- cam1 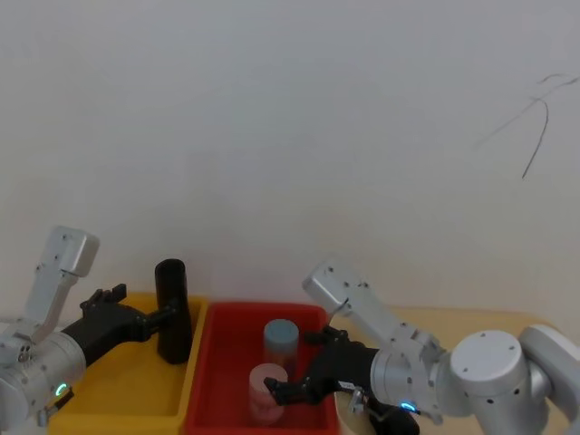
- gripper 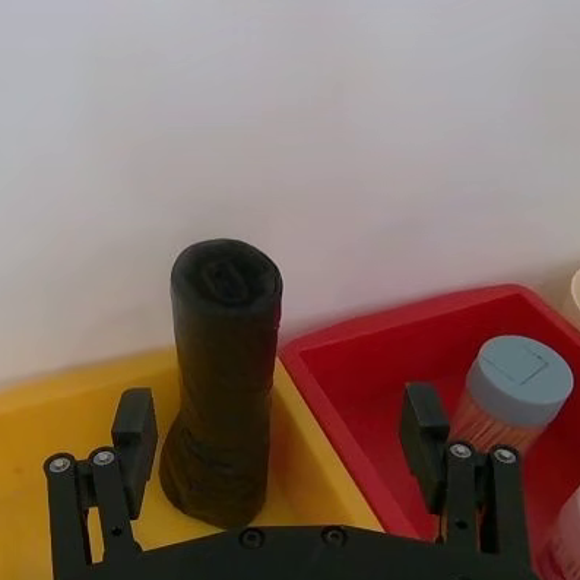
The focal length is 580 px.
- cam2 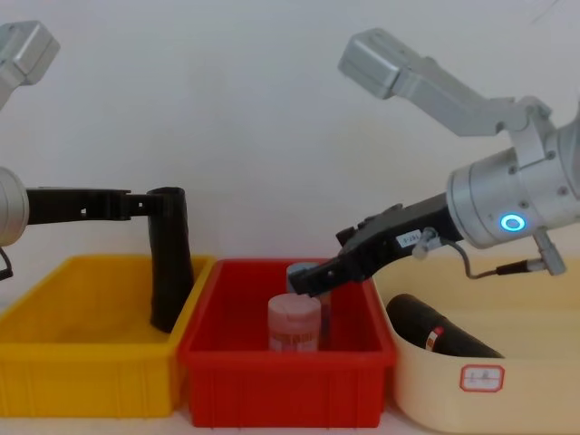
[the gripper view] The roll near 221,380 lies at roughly 0.231 metres from the camera.
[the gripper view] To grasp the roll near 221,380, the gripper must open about 0.040 metres.
